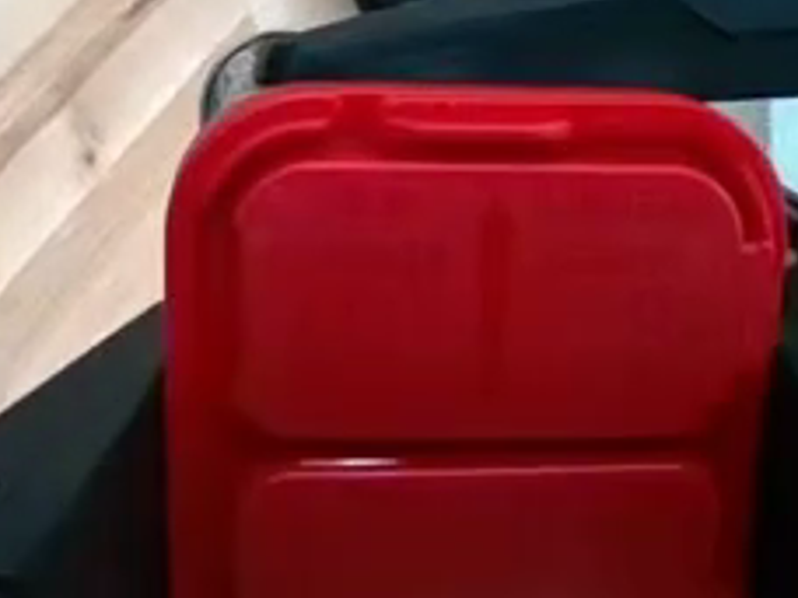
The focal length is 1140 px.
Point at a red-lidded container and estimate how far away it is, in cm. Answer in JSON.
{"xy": [477, 260], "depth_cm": 7.9}
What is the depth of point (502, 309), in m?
0.08
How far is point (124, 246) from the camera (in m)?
0.44
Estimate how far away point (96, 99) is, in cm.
43.8
